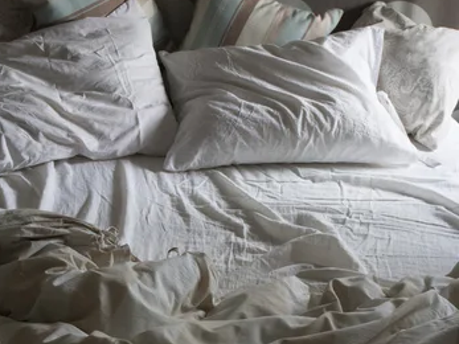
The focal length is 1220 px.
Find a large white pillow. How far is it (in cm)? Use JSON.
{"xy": [283, 105], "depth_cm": 344.5}
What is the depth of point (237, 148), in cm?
341.9
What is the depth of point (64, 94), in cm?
342.5
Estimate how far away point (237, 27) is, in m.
3.68
